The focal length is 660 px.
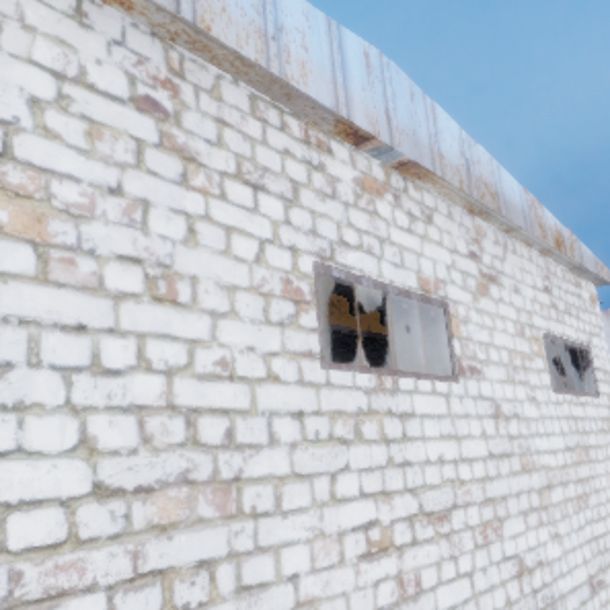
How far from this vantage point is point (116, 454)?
4164 mm

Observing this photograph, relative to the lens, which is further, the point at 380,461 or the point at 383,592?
the point at 380,461

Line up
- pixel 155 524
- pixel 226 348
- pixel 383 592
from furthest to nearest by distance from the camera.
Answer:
pixel 383 592
pixel 226 348
pixel 155 524

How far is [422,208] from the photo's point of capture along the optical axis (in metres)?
8.51

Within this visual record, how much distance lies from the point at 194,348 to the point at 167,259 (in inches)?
26.8

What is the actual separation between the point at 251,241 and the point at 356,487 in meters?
2.46

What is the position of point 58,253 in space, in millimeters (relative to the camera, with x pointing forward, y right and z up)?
(4135, -1550, 326)

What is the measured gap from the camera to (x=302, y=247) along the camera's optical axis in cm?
623

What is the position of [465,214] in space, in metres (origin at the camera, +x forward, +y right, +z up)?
(9.64, 2.36, 1.33)

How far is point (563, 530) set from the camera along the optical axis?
10039 millimetres

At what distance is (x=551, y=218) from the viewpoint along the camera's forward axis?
12.1 metres

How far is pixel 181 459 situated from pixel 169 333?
880mm

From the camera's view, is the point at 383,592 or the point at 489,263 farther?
the point at 489,263

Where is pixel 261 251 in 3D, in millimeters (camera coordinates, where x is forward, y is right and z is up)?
(5732, -374, 470)

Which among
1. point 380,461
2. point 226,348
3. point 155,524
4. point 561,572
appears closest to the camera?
point 155,524

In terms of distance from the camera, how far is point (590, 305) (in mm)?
14201

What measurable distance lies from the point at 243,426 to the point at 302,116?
3.31m

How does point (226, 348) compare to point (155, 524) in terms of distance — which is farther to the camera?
point (226, 348)

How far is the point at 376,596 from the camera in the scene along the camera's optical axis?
600cm

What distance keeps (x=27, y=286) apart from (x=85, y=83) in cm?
159

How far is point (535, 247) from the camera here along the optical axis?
463 inches

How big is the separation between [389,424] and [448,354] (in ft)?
6.35

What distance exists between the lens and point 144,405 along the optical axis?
4413mm
